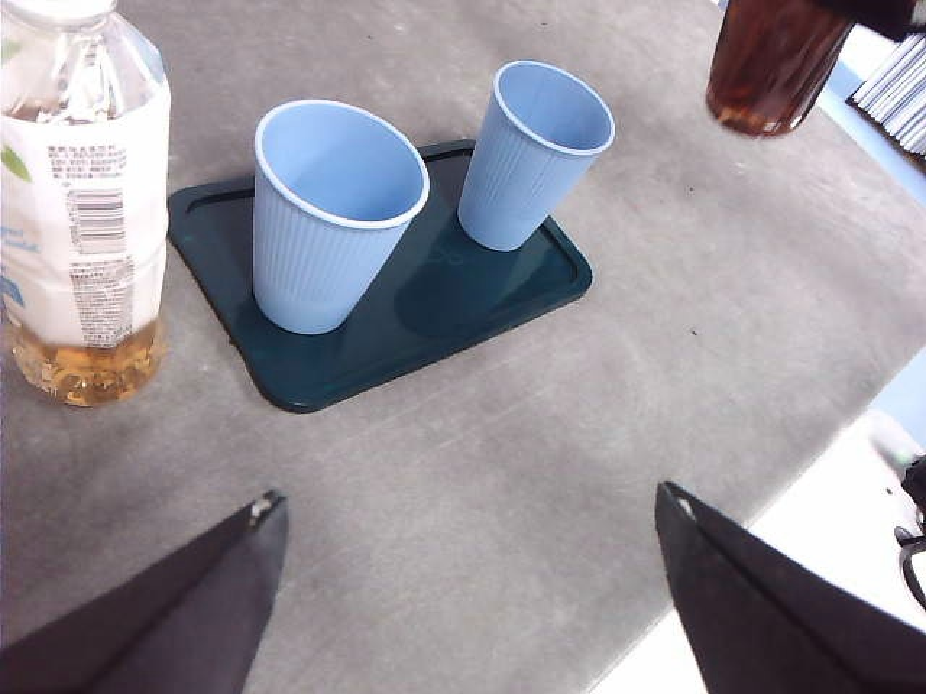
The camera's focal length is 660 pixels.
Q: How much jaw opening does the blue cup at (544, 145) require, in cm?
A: 7.1 centimetres.
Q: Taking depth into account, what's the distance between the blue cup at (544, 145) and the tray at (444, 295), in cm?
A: 11.6 centimetres.
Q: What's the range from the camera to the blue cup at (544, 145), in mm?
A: 391 millimetres.
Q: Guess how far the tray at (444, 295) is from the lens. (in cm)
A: 44.0 centimetres.
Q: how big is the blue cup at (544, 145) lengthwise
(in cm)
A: 12.2 centimetres.
